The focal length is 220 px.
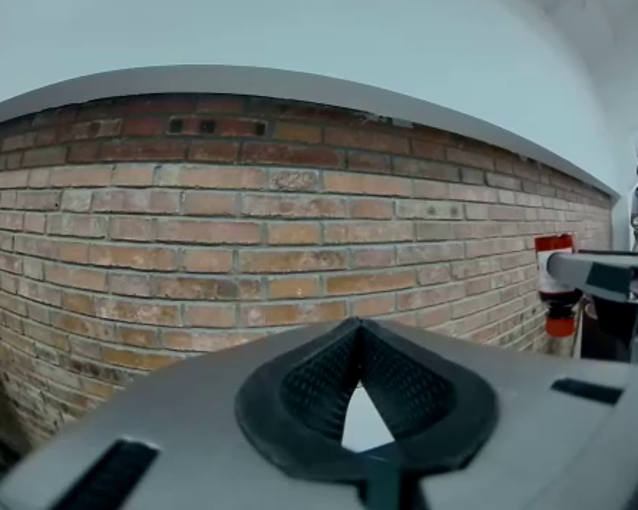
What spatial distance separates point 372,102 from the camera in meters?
0.379

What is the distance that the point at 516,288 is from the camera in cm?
61.6

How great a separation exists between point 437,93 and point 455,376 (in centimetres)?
52.9

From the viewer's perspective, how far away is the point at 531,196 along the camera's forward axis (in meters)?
0.605

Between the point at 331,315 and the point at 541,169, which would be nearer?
the point at 331,315

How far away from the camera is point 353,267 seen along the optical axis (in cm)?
49.6

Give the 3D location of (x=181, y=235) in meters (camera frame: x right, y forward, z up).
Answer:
(-0.290, 0.432, 0.032)

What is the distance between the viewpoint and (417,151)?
497 mm

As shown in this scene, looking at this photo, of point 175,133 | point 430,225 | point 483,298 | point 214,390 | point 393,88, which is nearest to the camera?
point 214,390

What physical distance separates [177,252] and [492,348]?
0.518 metres

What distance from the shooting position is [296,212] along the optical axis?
465mm

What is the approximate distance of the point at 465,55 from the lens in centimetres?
34.1

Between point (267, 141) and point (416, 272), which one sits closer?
point (267, 141)

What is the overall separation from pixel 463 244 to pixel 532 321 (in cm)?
59.1

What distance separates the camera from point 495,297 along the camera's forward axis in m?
0.594

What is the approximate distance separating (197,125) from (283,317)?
0.464m

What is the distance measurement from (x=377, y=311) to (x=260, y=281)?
281 mm

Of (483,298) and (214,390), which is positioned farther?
(483,298)

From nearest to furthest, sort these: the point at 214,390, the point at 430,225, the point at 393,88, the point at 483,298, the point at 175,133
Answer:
the point at 214,390 → the point at 393,88 → the point at 175,133 → the point at 430,225 → the point at 483,298

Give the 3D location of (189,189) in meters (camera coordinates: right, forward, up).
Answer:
(-0.278, 0.425, 0.127)

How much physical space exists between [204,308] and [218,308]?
0.103 ft

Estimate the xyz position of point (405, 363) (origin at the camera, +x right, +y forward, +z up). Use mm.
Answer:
(30, 73, -41)

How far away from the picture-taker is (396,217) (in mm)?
505
